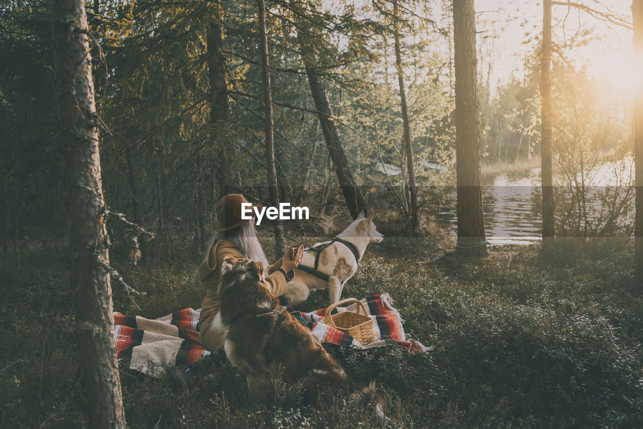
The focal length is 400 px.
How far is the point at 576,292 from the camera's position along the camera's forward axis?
6.21m

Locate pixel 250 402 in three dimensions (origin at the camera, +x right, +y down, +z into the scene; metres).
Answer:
(-0.57, 1.53, 3.25)

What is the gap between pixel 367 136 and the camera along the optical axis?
52.7ft

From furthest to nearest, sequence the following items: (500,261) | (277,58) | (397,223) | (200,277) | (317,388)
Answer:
(397,223)
(500,261)
(277,58)
(200,277)
(317,388)

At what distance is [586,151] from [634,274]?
136 inches

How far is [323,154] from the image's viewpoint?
27140mm

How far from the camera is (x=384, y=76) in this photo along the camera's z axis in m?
12.7

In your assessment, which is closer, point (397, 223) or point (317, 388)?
point (317, 388)

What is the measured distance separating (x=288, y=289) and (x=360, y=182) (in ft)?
37.6

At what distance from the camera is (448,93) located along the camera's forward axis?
14.0m

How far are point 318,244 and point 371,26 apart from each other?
11.9 ft

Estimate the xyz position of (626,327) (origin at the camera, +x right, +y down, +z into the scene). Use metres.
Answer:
(3.64, 1.34, 4.68)

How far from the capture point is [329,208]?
14035 mm

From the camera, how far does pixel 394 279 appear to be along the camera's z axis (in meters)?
6.80

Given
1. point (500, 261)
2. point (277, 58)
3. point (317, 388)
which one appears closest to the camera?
point (317, 388)

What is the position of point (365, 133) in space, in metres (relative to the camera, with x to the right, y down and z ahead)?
(1.82, -3.37, 16.46)

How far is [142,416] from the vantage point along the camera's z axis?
3084 mm

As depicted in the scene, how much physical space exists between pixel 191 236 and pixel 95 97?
3598 mm

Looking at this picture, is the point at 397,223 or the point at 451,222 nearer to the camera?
the point at 397,223

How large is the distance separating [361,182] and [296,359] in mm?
13605

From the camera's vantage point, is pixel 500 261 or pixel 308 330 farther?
pixel 500 261

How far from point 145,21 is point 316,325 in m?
5.01

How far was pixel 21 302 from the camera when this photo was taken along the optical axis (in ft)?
18.6
